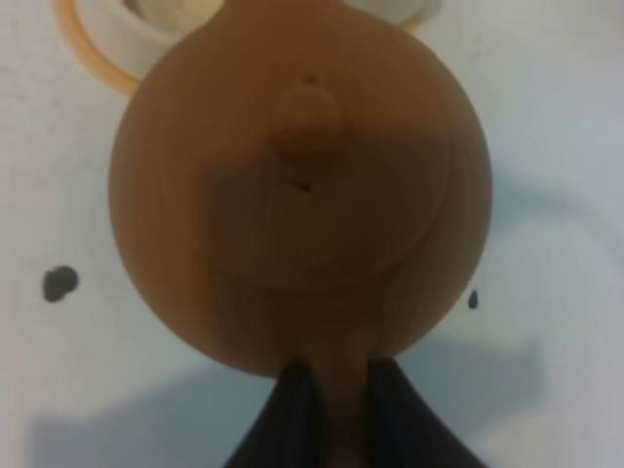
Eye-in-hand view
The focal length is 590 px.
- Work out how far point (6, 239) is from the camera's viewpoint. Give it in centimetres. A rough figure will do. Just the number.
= 18
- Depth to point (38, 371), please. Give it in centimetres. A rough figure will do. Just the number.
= 18
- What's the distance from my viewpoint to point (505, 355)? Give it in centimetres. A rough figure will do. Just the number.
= 25
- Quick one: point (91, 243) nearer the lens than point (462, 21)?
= yes
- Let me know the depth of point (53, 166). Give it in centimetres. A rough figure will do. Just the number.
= 18
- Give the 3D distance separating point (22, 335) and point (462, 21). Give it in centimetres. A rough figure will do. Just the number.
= 21
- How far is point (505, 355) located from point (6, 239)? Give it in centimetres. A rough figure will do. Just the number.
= 19
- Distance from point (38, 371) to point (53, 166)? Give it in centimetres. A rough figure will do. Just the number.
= 6
